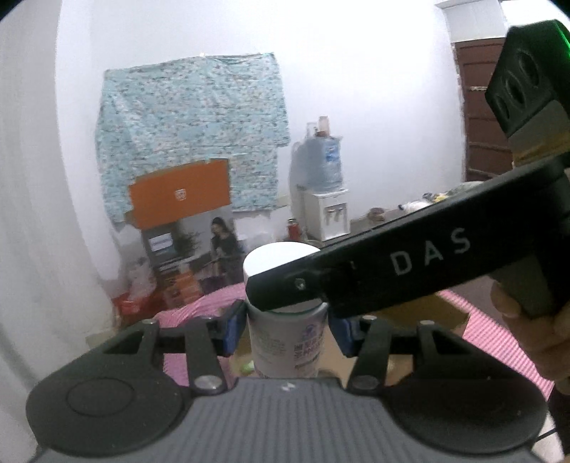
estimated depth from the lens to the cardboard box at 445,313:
0.34 metres
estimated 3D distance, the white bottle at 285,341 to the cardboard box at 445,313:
0.32 metres
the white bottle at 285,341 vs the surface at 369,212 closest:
the white bottle at 285,341
